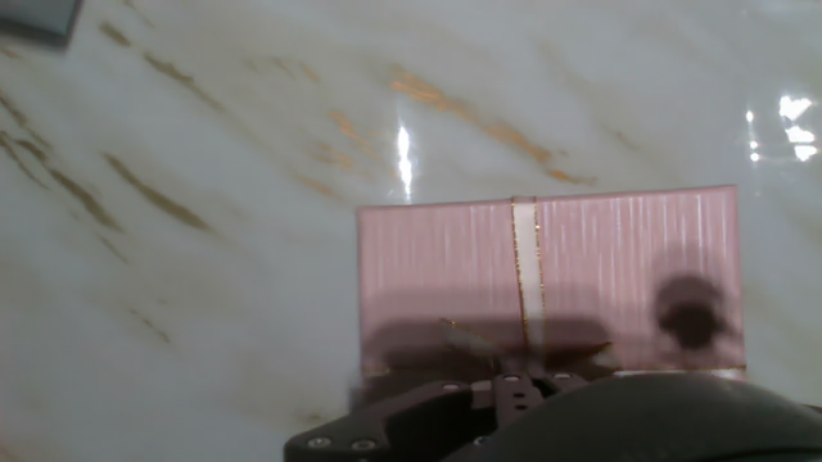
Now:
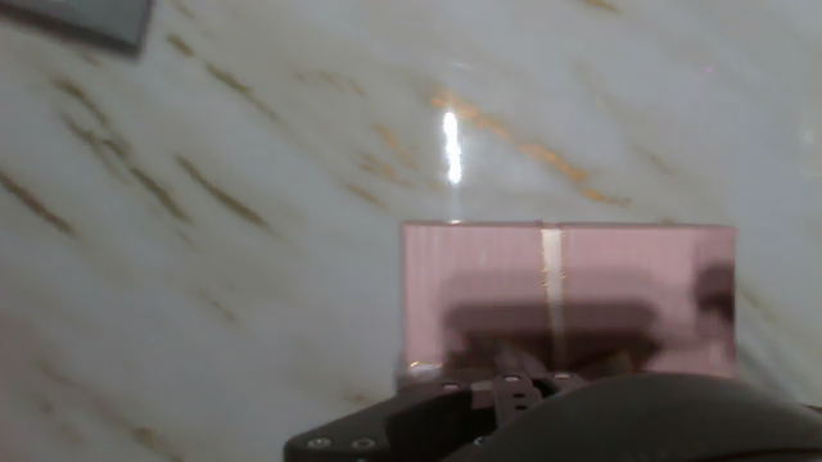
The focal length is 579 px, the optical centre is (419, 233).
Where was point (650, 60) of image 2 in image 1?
[608, 36]
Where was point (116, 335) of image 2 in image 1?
[40, 361]
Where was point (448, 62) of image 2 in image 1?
[403, 43]
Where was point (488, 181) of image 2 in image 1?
[451, 166]
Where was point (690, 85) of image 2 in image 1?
[648, 60]
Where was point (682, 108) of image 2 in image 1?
[643, 83]
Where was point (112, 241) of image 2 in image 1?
[32, 254]
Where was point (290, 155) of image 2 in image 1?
[235, 148]
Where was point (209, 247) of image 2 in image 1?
[147, 253]
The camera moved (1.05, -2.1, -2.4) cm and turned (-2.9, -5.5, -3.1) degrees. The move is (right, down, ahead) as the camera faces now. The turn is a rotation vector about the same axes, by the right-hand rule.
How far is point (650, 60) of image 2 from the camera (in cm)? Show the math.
Match in image 1: (608, 36)
Lens distortion: small
Corrected for the turn = (608, 36) rotated by (2.9, 5.5, 3.1) degrees = (688, 7)
Shift in y = 7 - 60 = -53 px
Pixels from centre = 7 - 233 = -226 px
Depth = (focal length · move down - pixels from centre · move ahead) / shift = (579 · (-2.1) - (-226) · (-2.4)) / (-53) = (-1215.9 - 542.4) / (-53) = -1758.3 / (-53) = 33.2 cm
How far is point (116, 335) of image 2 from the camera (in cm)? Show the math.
Match in image 1: (40, 361)
Lens distortion: small
Corrected for the turn = (40, 361) rotated by (2.9, 5.5, 3.1) degrees = (113, 307)
Shift in y = 307 - 335 = -28 px
Pixels from centre = 307 - 233 = 74 px
Depth = (focal length · move down - pixels from centre · move ahead) / shift = (579 · (-2.1) - 74 · (-2.4)) / (-28) = (-1215.9 - (-177.6)) / (-28) = -1038.3 / (-28) = 37.1 cm
